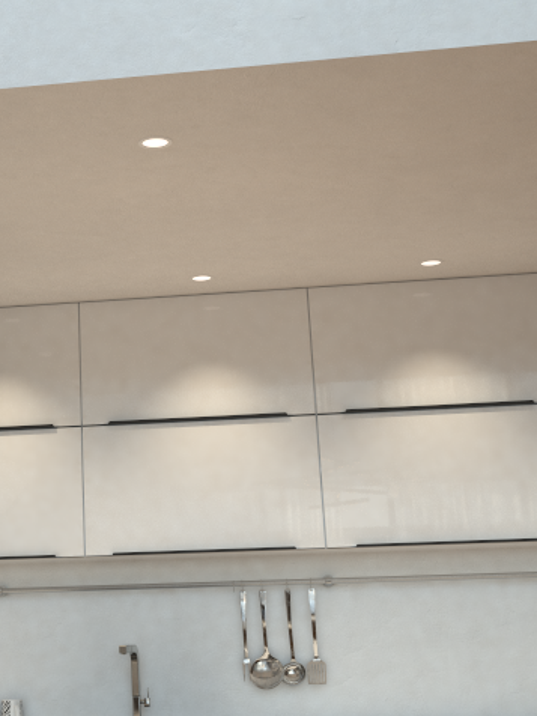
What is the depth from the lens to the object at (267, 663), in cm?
490.3
